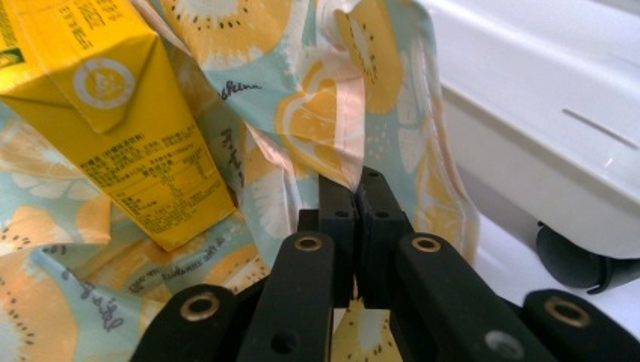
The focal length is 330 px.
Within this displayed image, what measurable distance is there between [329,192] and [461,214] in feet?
0.14

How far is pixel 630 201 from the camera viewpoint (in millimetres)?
100

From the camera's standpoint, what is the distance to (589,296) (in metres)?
0.15

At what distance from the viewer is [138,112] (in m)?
0.10

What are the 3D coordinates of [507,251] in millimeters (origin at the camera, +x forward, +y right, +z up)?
(166, 96, -36)

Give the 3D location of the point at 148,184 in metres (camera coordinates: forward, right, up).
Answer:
(0.121, -0.063, -0.001)

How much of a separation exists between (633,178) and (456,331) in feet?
0.50

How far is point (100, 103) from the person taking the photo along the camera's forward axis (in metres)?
0.09

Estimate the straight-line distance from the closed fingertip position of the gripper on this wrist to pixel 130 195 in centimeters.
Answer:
7.8

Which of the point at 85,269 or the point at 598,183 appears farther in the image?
the point at 85,269

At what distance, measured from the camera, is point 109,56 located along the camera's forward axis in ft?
0.28

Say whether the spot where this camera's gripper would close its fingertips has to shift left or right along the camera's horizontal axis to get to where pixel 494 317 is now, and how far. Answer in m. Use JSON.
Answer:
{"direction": "right", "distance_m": 0.017}

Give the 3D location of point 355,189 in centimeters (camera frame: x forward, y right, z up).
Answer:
(9.3, 1.0, -0.2)

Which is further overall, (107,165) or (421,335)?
(107,165)

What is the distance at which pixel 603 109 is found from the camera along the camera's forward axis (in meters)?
0.17

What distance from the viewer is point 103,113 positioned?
0.09m

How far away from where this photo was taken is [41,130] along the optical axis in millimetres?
87

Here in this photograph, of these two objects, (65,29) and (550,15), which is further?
(550,15)

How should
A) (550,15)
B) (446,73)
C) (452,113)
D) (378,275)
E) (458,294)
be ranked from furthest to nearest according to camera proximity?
(550,15)
(446,73)
(452,113)
(378,275)
(458,294)

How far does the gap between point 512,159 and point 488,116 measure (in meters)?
0.02

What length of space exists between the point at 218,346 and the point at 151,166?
8.8 cm

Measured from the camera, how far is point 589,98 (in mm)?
170

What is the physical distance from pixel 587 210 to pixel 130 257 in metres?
0.19

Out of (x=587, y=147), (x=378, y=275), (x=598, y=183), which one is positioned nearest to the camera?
(x=378, y=275)

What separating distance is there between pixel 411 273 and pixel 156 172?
9.8cm

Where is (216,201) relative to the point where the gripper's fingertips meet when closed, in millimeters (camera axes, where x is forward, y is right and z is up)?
(41, -57, -3)

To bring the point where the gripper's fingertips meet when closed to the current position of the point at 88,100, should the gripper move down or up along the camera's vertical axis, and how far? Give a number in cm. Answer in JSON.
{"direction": "up", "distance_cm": 2.9}
